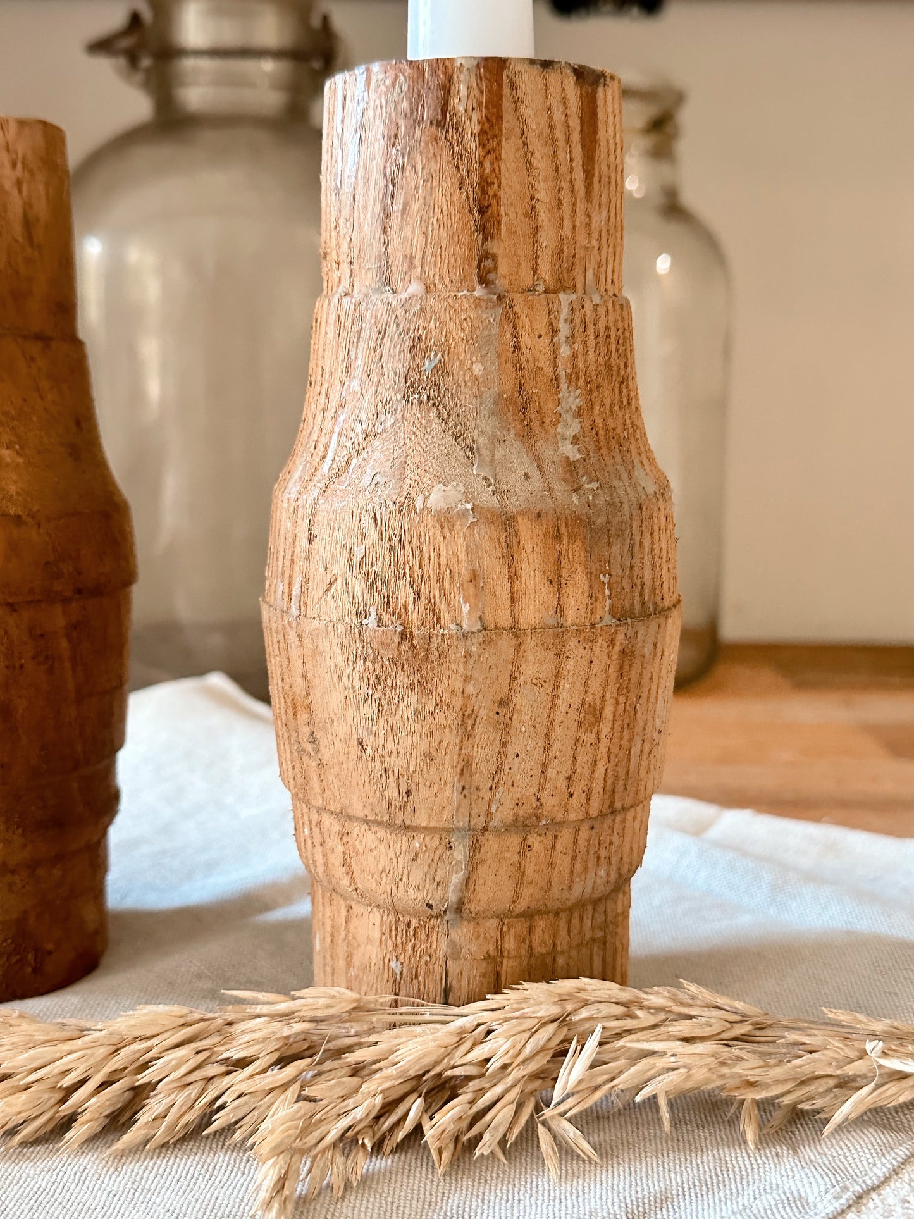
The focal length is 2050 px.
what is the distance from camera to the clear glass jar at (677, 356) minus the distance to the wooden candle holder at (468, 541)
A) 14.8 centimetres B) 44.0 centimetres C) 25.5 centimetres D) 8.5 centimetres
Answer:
C
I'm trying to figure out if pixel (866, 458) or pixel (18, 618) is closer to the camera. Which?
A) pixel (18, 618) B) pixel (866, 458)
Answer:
A
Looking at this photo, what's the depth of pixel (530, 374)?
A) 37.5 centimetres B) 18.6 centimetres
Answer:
A
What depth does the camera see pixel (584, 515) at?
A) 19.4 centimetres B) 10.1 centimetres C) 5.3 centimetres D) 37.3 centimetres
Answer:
D
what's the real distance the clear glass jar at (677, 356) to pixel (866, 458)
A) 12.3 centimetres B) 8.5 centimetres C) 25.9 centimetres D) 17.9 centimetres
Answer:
B
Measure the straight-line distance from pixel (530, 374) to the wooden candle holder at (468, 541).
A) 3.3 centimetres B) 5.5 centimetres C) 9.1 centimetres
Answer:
A
